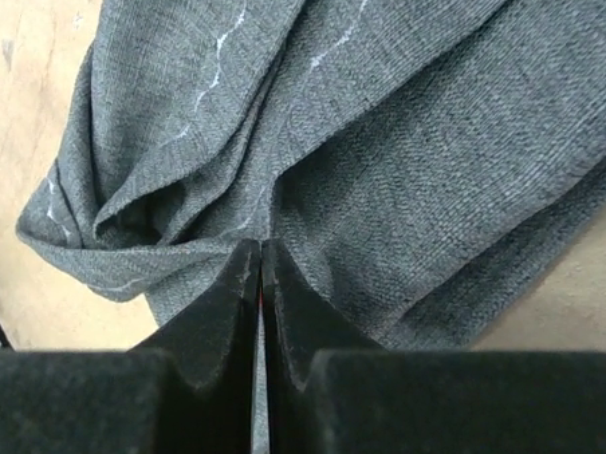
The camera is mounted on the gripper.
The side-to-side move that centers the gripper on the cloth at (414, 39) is 3.3 cm right.
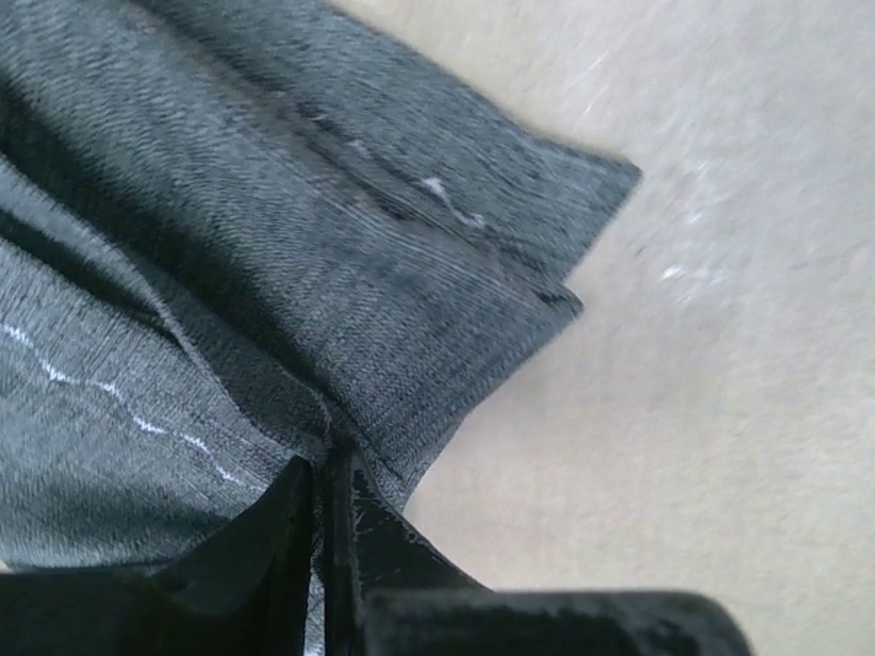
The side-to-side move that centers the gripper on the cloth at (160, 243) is 3.5 cm left.
